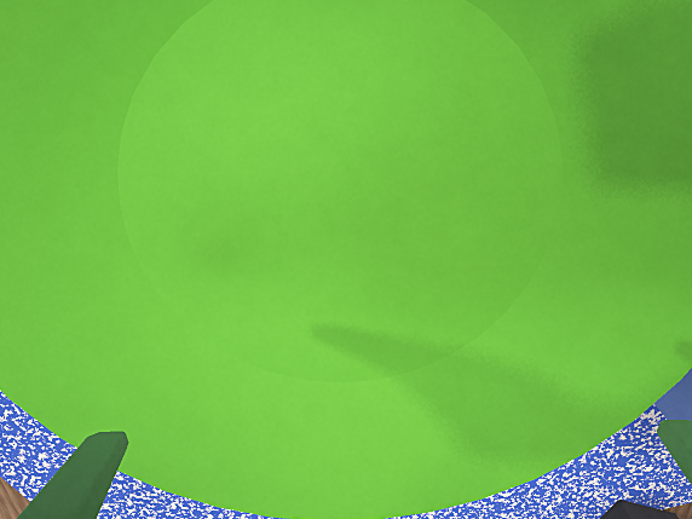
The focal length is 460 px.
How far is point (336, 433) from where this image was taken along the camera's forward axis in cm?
15.8

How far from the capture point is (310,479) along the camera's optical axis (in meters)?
0.158

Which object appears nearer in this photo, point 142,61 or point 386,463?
point 142,61

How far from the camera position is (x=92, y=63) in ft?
0.341

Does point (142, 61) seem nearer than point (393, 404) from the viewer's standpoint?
Yes

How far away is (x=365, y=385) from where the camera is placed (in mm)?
156

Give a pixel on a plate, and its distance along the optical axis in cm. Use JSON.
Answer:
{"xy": [344, 214], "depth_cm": 12.7}

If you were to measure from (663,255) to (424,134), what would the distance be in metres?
0.072

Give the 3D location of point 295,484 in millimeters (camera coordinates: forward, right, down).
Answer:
(157, -17, 77)

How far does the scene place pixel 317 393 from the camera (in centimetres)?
15.6

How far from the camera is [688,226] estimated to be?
0.382 feet

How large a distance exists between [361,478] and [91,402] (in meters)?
0.090

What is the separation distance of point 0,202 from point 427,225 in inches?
4.30

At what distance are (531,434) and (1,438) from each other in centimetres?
19.0

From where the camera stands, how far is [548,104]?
113mm

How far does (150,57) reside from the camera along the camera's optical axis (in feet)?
0.349

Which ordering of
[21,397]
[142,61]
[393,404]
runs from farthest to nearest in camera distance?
[393,404]
[21,397]
[142,61]

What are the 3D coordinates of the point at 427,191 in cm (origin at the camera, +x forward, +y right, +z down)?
(12.4, 2.2, -1.8)
